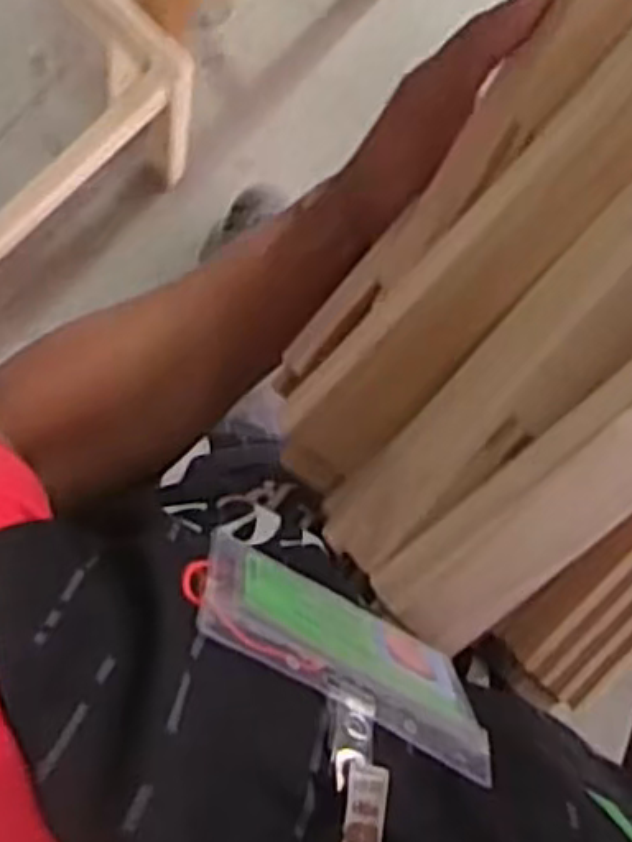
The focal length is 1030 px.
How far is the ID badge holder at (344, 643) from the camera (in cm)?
33.3
